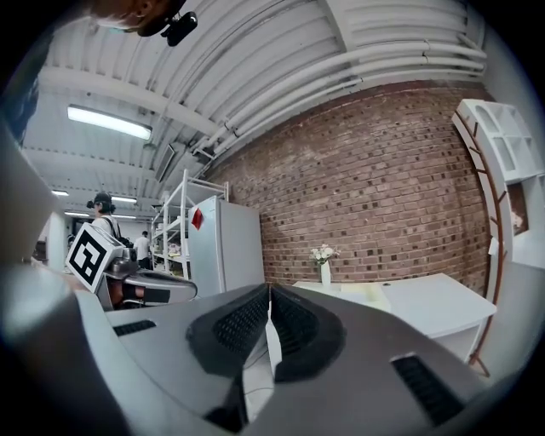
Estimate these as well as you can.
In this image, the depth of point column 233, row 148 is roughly 185cm.
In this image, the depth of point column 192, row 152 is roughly 174cm.
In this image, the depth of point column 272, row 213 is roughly 135cm.
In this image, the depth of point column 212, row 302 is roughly 7cm.
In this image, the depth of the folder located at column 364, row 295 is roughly 63cm.
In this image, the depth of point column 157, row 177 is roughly 212cm.
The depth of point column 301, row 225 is 116cm.
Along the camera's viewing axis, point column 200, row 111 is 132cm out.
